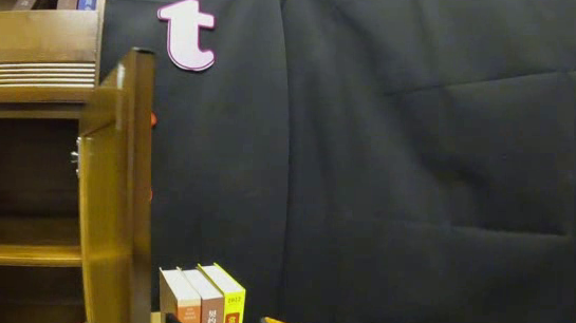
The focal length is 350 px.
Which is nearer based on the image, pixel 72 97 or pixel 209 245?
pixel 72 97

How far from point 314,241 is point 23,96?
983mm

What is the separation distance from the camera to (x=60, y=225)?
535 millimetres

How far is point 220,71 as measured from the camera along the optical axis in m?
1.066

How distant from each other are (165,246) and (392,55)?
0.954m

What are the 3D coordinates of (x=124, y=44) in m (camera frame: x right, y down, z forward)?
(-0.466, -0.411, 0.874)

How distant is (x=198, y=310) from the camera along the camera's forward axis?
0.512 m

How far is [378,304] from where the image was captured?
35.15 inches

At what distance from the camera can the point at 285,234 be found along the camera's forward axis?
47.07 inches

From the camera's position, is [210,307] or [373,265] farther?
[373,265]

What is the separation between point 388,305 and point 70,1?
1.165m

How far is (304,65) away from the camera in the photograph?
4.023 feet

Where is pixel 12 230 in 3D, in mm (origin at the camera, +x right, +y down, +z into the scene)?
(-475, 144, 436)

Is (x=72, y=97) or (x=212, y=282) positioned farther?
(x=212, y=282)

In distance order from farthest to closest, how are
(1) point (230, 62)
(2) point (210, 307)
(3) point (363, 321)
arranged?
(1) point (230, 62) > (3) point (363, 321) > (2) point (210, 307)

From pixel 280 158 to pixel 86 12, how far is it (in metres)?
0.881

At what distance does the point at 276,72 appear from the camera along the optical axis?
46.92 inches

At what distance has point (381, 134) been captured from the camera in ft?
3.187

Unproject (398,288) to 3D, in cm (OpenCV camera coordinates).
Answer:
(33.8, 38.4, 85.7)

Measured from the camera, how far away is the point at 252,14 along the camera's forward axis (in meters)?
1.182

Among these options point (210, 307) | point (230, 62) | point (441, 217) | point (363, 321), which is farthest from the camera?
point (230, 62)

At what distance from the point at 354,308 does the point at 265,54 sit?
1.010 m

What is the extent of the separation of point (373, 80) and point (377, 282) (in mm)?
661
